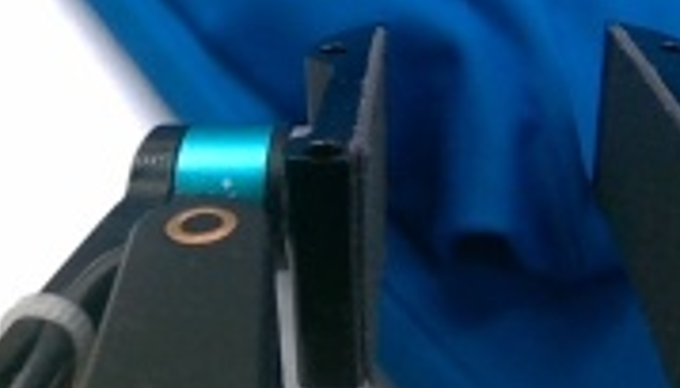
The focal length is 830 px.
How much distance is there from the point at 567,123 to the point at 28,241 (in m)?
0.076

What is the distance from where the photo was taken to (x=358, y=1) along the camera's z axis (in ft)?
0.414

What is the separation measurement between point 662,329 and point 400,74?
5.6 centimetres

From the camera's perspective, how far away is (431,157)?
0.119 m

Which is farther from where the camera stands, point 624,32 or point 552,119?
point 552,119

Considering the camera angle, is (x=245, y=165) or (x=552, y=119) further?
(x=552, y=119)

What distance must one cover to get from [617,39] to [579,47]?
0.122 feet

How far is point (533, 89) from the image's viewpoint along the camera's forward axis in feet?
0.399

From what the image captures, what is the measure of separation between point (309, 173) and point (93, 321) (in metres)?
0.022

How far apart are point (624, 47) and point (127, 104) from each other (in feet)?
0.215

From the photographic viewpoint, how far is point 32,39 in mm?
124

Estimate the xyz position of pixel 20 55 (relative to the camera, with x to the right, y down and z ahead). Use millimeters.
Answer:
(-48, -21, 128)

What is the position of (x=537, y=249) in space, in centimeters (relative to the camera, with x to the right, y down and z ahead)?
(2.7, 0.7, 11.1)

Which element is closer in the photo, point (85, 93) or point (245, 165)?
point (245, 165)

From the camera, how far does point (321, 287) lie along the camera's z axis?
80 millimetres

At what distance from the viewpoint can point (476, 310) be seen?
0.111m

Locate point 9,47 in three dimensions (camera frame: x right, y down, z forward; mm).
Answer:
(-50, -23, 128)

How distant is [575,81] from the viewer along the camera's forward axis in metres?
0.130

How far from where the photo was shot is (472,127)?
11.7cm

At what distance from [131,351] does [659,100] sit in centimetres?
5.7

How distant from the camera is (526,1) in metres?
0.130
